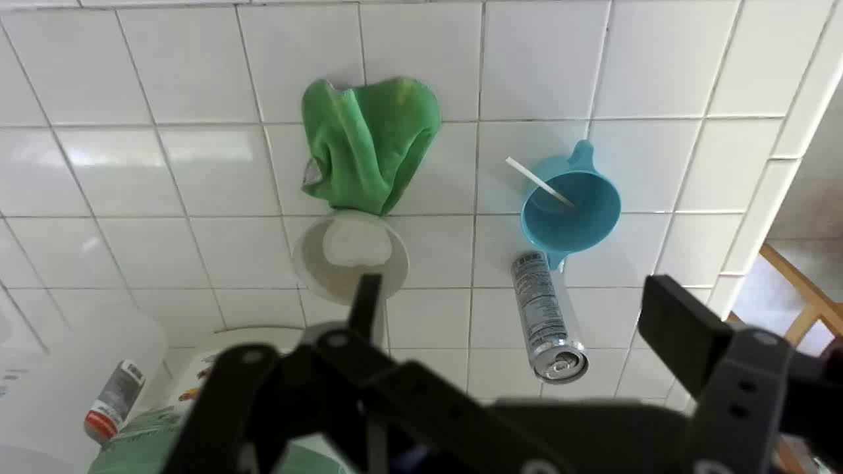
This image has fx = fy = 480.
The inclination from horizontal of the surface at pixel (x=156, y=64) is 0 deg.
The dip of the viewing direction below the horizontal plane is 55 deg.
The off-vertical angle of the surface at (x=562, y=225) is 21 deg.
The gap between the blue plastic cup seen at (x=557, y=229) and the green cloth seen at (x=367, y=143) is 10 cm.
